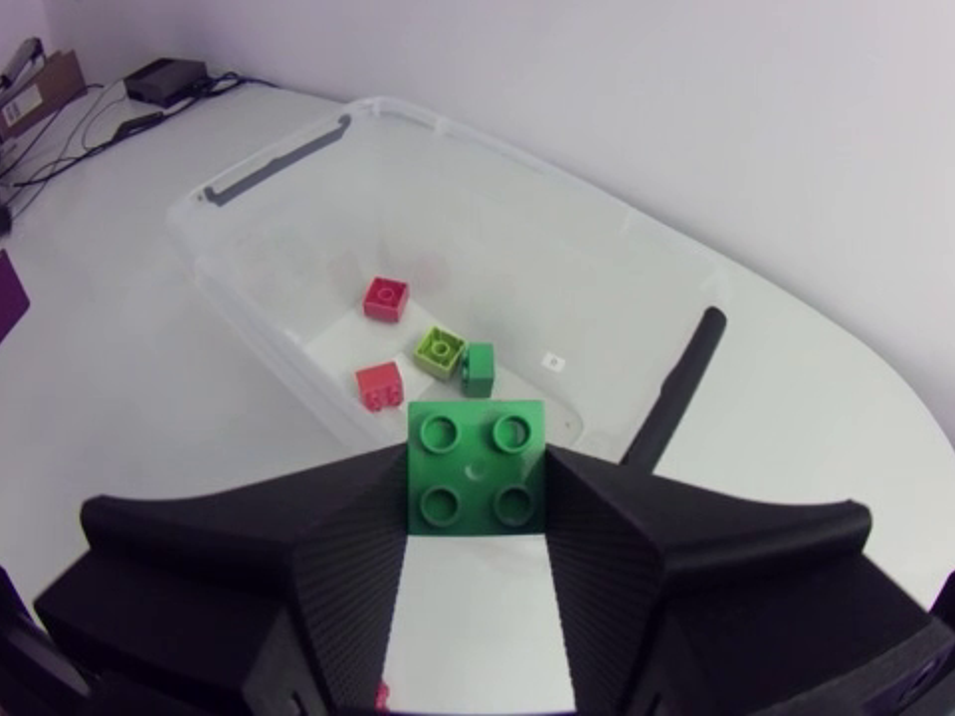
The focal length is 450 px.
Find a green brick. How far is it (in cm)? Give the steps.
Pixel: (476, 464)
Edges: (476, 398), (476, 536)
Span in pixels = 536 − 398 = 138 px
Physical span ≈ 3.0 cm
Depth = focal length × physical span / span in pixels = 450 × 3.0 / 138 = 9.8 cm
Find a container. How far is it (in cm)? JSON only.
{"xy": [263, 189], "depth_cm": 26.8}
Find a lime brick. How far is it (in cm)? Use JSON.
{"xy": [442, 349], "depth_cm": 36.3}
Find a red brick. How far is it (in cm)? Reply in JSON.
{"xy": [386, 299], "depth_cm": 38.4}
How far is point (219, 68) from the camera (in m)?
0.73
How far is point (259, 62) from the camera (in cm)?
67.2
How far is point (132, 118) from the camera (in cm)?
63.9
